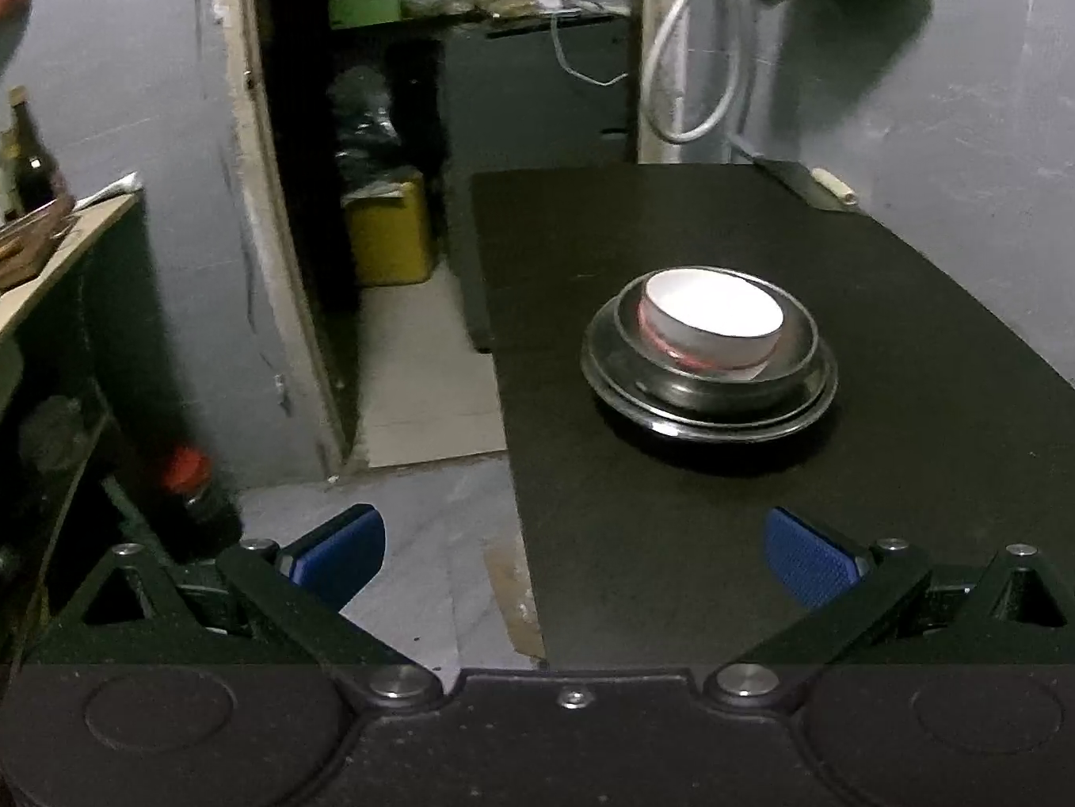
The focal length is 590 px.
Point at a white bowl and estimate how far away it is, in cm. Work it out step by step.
Location: (707, 316)
Endpoints: (640, 302), (779, 337)
Apparent size = √((779 − 640)² + (337 − 302)²) = 143 px
Physical size ≈ 8.0 cm
Distance = focal length × physical size / apparent size = 590 × 8.0 / 143 = 33.0 cm
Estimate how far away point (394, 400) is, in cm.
145.5
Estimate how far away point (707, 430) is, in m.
0.30
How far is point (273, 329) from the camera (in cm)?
101.0
